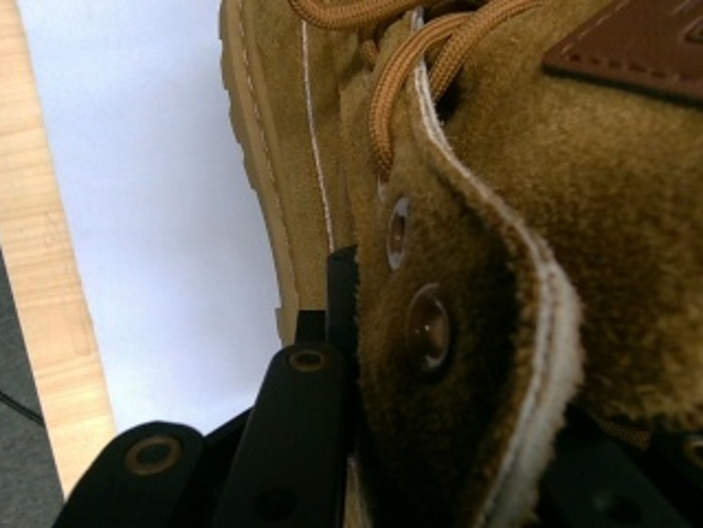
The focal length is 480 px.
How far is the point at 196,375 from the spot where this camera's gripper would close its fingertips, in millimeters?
203

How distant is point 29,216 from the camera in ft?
0.922

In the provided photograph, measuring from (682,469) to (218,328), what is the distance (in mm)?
252

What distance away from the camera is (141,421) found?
0.913 feet

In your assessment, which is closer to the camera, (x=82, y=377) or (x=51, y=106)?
(x=51, y=106)

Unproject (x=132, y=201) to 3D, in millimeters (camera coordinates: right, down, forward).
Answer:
(-127, -36, 273)

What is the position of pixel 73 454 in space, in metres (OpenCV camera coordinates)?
(-0.173, 0.119, 0.290)

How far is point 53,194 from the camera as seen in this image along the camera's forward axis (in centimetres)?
28.2

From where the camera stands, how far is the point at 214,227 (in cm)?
28.0

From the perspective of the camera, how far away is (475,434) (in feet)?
0.188

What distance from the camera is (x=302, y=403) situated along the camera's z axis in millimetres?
70

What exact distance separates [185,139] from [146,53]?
0.054 m

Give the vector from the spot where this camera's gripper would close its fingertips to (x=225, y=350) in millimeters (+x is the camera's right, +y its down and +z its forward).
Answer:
(-82, 44, 169)

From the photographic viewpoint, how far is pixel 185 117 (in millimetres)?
276

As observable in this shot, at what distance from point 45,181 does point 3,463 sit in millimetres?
865

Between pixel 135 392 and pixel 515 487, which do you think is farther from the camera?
pixel 135 392

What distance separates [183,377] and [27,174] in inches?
6.06

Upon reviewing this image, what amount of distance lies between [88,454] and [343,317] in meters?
0.280

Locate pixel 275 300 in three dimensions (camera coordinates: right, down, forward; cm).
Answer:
(-4.6, 2.2, 28.5)

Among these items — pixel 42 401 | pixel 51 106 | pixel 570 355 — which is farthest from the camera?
pixel 42 401

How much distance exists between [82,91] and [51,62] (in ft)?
0.075

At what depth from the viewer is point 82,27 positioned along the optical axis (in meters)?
0.267

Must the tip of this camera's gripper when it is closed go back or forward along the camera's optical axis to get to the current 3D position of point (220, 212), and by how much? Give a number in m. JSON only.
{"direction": "forward", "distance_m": 0.167}

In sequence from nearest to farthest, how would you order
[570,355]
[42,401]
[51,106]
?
[570,355], [51,106], [42,401]

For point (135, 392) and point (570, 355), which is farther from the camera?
point (135, 392)

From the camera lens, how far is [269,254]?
0.285m

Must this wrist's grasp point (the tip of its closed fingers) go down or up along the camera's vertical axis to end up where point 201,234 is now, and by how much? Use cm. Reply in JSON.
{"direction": "up", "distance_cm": 2.5}
